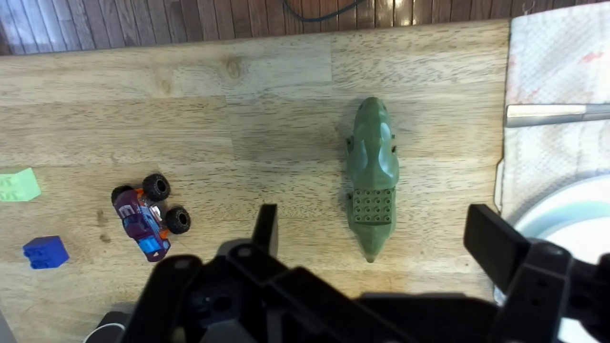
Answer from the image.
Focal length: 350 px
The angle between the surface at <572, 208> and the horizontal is 6 deg.
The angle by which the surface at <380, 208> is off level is 3 deg.
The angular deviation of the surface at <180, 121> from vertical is 90 deg.
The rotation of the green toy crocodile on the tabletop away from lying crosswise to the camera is 87 deg.
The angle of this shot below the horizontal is 67 deg.
